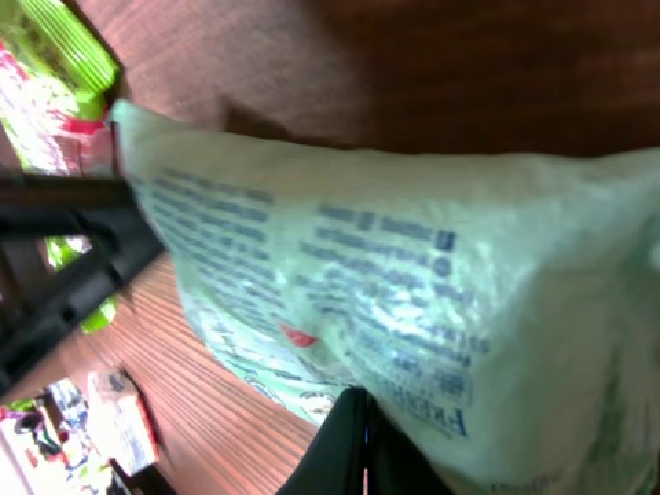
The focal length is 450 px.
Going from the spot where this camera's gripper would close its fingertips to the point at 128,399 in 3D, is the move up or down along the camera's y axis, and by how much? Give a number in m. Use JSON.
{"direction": "down", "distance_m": 0.081}

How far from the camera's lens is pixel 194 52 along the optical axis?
120 millimetres

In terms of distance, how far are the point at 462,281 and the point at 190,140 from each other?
71mm

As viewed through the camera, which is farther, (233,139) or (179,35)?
(179,35)

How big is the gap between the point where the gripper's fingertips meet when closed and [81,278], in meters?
0.070

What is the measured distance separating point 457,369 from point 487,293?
1.2cm

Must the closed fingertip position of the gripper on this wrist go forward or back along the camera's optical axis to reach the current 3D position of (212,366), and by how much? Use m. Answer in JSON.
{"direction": "forward", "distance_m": 0.106}

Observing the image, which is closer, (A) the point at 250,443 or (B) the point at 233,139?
(B) the point at 233,139

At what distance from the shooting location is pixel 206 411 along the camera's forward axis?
0.777 feet

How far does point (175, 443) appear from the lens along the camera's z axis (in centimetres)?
33.3

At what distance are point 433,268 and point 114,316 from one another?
0.321m

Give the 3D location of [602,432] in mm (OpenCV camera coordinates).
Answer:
(38, 26, 58)

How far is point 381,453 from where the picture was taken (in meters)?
0.066

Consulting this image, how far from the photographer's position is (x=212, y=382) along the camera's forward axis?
0.687 feet

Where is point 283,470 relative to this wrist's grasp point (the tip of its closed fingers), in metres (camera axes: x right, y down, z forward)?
(-0.027, 0.056, 0.089)

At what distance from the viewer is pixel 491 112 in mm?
63

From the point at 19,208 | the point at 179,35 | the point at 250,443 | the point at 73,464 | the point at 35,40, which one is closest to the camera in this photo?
the point at 19,208

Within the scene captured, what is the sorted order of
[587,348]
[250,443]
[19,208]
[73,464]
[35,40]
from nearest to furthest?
[587,348] → [19,208] → [35,40] → [250,443] → [73,464]

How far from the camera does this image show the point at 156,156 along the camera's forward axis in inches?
4.01

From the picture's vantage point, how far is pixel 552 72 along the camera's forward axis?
55mm

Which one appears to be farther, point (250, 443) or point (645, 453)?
point (250, 443)

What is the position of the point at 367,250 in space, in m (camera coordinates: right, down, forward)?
(0.006, 0.000, 0.066)

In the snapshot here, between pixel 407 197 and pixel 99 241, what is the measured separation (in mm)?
74

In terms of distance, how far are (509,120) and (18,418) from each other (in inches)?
103.18

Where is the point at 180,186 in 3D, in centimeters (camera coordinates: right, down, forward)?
(-3.0, -1.3, 9.4)

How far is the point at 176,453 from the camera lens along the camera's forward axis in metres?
0.340
